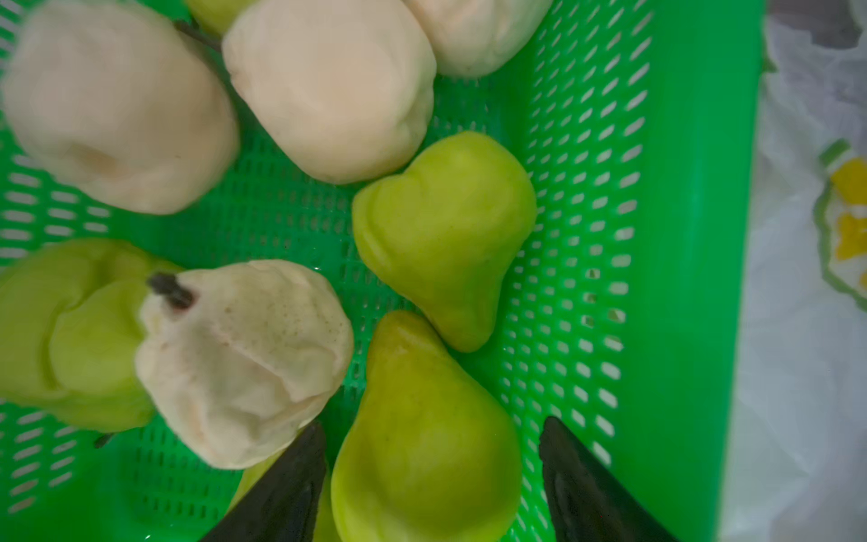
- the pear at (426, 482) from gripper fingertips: 11 mm
